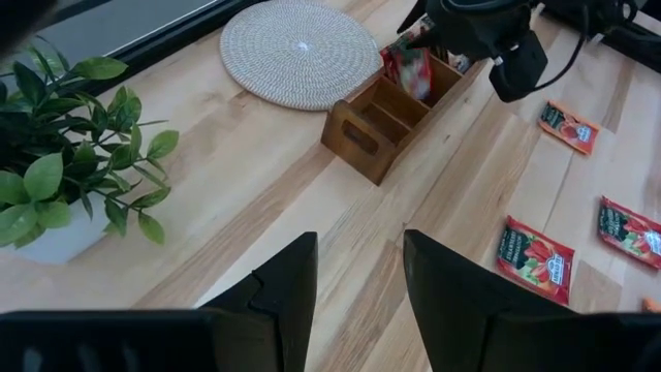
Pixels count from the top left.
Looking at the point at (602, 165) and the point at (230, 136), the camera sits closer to the point at (230, 136).
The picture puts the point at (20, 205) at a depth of 164 millimeters.
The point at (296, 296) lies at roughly 73 millimeters from the camera.
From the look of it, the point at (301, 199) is 320 millimeters from the camera.
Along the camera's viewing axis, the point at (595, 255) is 347 millimeters out.
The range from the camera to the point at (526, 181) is 382 millimeters.
